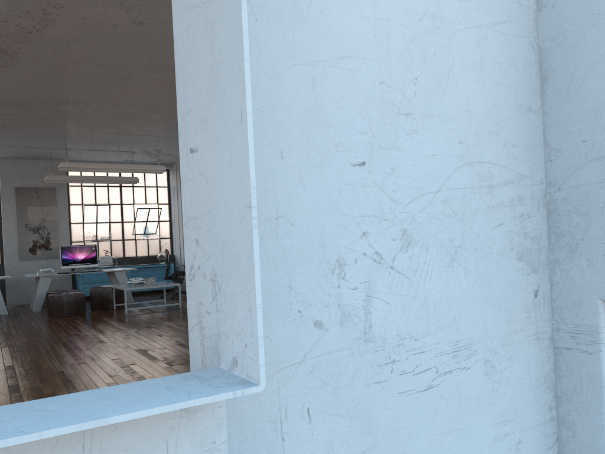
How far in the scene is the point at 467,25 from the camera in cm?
169

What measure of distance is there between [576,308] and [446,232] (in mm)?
591

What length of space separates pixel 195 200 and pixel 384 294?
0.64m

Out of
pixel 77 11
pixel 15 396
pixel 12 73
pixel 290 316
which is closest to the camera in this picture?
pixel 290 316

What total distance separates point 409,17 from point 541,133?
2.25 feet

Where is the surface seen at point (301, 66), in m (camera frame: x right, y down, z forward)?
(0.00, -0.45, 1.36)

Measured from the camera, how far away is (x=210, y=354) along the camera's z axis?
3.55ft

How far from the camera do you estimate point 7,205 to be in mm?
11630

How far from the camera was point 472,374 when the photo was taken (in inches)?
65.4

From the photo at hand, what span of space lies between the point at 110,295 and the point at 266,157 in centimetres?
948

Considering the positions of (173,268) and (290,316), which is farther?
(173,268)

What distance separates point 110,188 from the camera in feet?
42.9

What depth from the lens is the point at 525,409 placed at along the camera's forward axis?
70.7 inches

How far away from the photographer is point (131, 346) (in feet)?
19.9

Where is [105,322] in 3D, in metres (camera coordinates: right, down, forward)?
(-3.06, 1.26, 8.14)

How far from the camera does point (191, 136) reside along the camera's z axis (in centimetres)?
112

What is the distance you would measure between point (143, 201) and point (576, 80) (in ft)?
41.9

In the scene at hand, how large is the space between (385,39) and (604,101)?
0.77 m

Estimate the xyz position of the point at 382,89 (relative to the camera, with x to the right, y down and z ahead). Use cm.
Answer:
(23, -43, 150)

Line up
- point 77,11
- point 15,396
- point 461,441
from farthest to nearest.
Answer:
point 77,11 → point 15,396 → point 461,441

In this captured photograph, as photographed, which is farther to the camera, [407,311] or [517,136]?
[517,136]

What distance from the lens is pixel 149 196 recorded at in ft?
44.6
